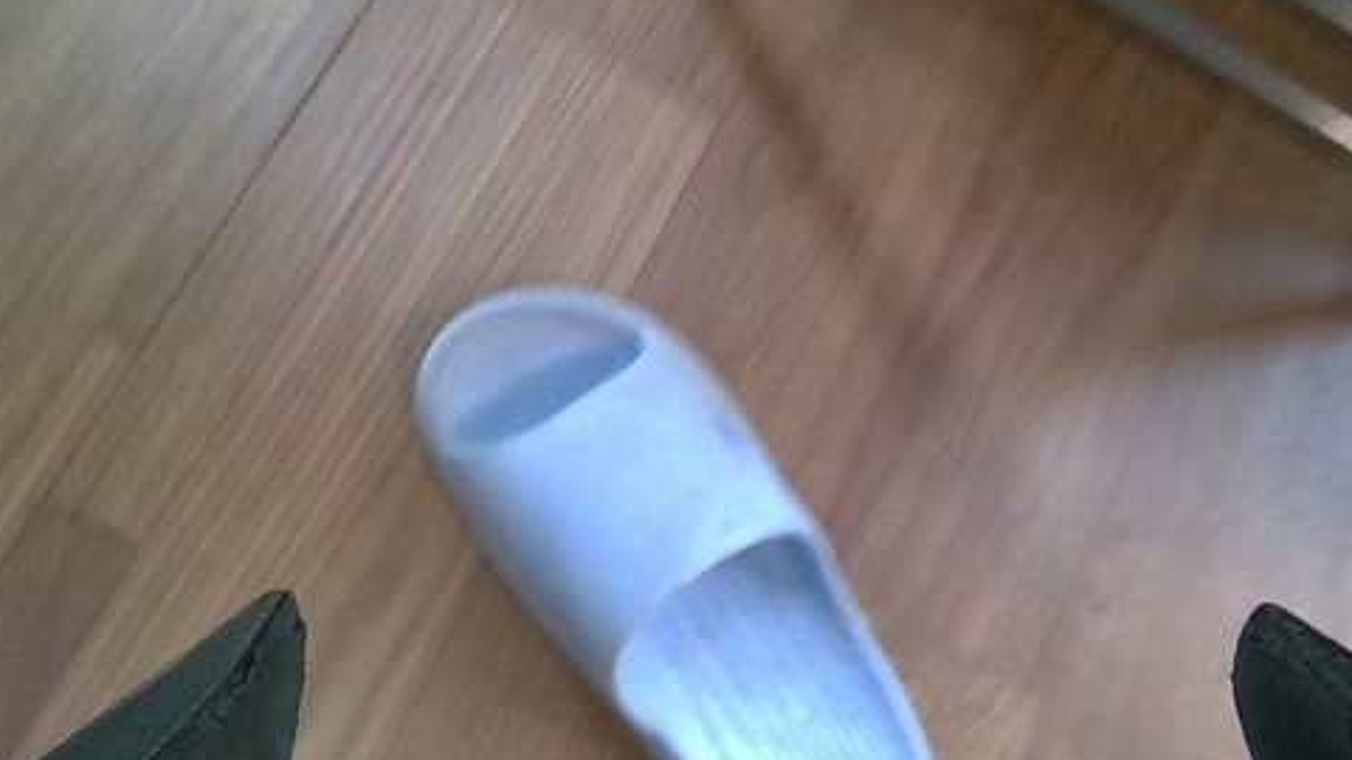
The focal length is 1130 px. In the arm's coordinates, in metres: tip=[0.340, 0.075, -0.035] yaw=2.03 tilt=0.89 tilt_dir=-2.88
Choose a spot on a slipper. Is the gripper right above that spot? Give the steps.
Slipper: pixel (606, 468)
Spot straight below the gripper: (477, 736)
Offset right in the image: about 0.029 m
Offset up in the image: about 0.078 m
Image right, in the arm's axes = (cos(yaw), sin(yaw)) = (cos(2.03), sin(2.03)) = (-0.443, 0.896)
Image up, in the arm's axes = (-sin(yaw), cos(yaw)) = (-0.896, -0.443)
Move = offset right * image right + offset up * image up = 0.029 * (-0.443, 0.896) + 0.078 * (-0.896, -0.443) = (-0.083, -0.009) m
New position = tip + move = (0.340, 0.075) + (-0.083, -0.009) = (0.257, 0.066) m
Length of the move = sqrt((-0.083)^2 + (-0.009)^2) = 0.083 m
Lined up (within 0.02 m)? 0.083 >= 0.02, so no
